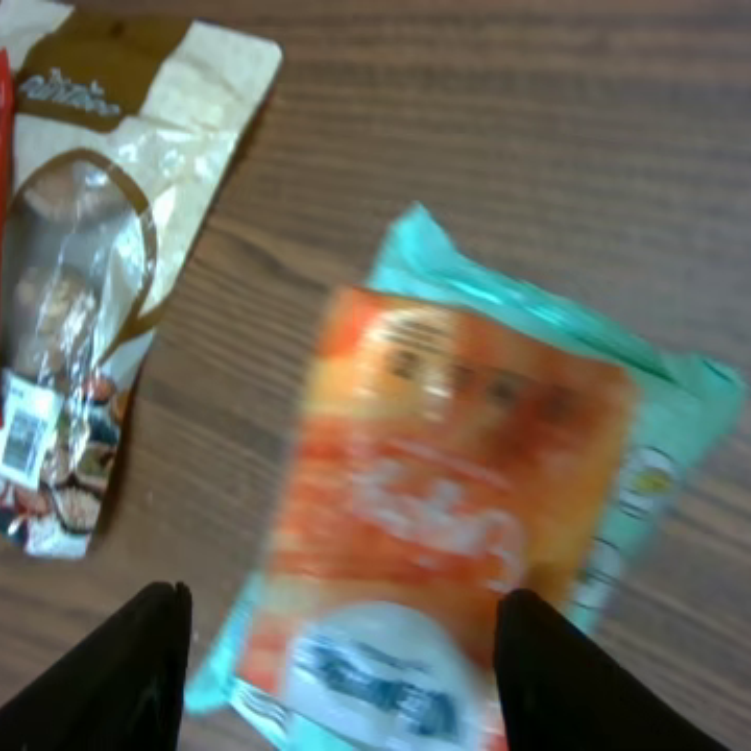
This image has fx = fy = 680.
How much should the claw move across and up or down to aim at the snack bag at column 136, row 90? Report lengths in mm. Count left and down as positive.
(+87, -62)

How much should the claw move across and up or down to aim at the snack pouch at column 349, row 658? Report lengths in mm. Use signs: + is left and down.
(-1, +23)

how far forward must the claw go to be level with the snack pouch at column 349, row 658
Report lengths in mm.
14

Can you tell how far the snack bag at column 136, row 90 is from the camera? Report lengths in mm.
274

